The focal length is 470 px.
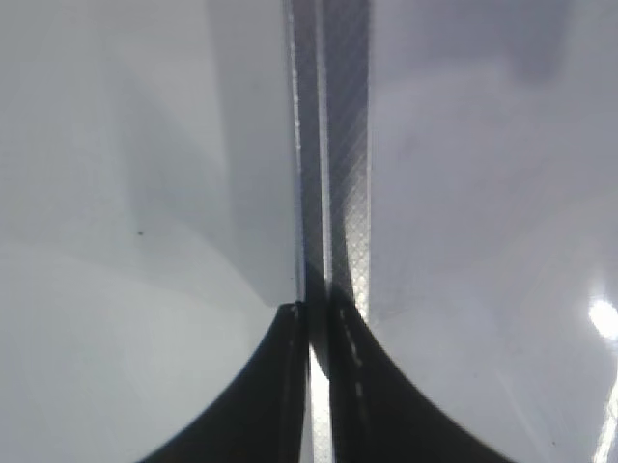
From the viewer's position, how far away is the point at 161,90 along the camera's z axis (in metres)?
0.11

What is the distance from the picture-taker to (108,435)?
5.85 inches

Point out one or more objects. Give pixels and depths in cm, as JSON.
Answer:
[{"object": "grey frame rail", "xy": [333, 145], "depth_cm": 12.1}]

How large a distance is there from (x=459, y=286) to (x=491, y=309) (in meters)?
0.01

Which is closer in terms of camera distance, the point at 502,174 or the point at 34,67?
the point at 34,67

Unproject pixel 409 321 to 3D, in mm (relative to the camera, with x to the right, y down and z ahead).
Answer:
(30, 32, 143)

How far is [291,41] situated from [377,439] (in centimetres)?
8.6

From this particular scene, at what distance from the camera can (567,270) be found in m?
0.14

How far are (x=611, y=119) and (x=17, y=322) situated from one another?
16.8 centimetres

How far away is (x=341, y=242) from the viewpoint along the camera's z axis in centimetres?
13.0

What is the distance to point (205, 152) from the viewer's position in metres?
0.12

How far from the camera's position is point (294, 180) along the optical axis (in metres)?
0.12

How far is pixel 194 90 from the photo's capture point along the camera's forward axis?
111 millimetres

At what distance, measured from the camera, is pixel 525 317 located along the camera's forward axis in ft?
0.49

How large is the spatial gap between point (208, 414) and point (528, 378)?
124mm

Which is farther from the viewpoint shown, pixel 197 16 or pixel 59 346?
pixel 59 346

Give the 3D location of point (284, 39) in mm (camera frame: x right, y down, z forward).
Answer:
(-6, -41, 111)
